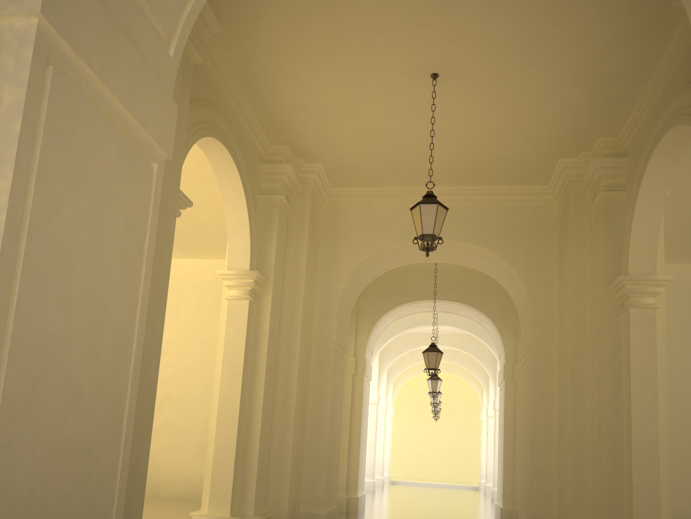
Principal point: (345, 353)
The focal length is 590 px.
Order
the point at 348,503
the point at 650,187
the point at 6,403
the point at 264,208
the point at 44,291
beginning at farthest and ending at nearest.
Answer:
the point at 348,503
the point at 264,208
the point at 650,187
the point at 44,291
the point at 6,403

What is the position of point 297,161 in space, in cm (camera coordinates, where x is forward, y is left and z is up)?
(1044, 85, 339)

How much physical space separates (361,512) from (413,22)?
11.7 meters

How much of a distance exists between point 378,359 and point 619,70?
17581mm

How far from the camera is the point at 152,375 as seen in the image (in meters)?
5.78

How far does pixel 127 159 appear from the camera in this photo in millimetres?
3797

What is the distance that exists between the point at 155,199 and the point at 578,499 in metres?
7.76

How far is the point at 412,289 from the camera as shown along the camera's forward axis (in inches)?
621

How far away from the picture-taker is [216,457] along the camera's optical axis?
8999 millimetres

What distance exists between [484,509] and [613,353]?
37.4 ft

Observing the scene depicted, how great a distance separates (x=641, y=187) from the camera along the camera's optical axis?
8041 mm

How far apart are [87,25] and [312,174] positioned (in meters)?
7.56

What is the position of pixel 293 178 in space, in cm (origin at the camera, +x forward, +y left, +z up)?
(1015, 90, 302)

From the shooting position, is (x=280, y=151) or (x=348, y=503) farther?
(x=348, y=503)

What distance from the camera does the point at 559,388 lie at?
10.3 m

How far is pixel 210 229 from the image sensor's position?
14476mm

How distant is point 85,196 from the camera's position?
3367 mm

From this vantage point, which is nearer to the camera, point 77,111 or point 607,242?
point 77,111

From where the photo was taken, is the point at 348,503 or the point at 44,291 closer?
the point at 44,291

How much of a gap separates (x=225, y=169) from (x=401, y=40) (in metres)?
3.06

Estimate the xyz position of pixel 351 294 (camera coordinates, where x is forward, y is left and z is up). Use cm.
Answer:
(1214, -12, 122)

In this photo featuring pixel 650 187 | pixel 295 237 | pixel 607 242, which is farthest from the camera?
pixel 295 237

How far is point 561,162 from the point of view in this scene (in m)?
9.89
